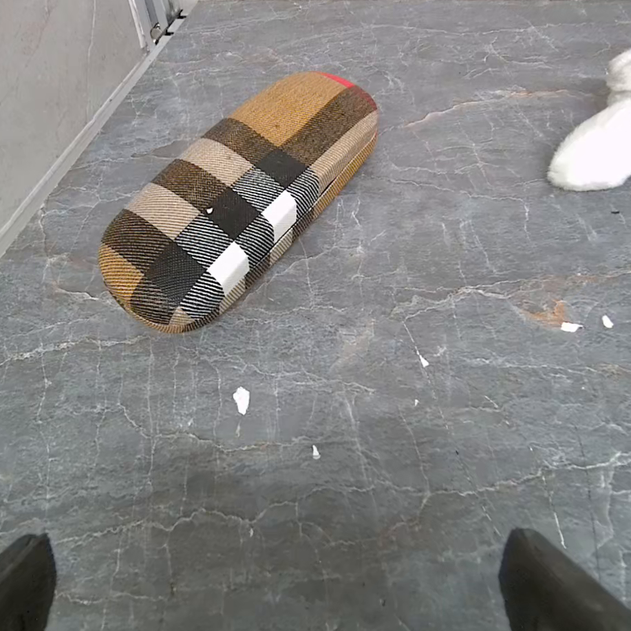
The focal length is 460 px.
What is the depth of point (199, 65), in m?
0.334
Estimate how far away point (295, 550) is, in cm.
14.6
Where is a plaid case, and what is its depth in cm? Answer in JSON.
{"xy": [197, 236], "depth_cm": 18.3}
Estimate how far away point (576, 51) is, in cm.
28.7
